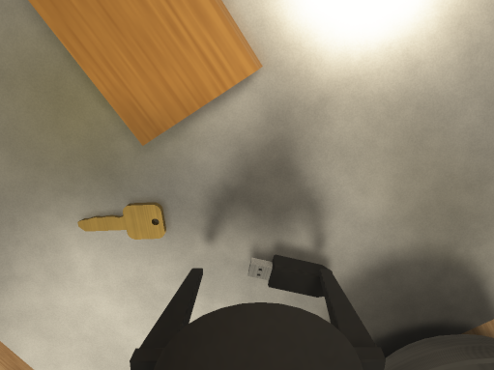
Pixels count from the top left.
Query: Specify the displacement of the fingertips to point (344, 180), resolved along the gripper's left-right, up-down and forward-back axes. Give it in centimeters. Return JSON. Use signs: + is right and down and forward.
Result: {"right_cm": 4.4, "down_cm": -4.8, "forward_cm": 0.8}
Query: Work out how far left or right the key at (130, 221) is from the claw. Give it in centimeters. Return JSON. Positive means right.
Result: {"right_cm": -7.0}
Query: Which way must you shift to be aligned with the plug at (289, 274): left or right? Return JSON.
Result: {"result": "right"}
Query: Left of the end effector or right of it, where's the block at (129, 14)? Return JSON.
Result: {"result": "left"}
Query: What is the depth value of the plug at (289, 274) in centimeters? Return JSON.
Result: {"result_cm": 16.9}
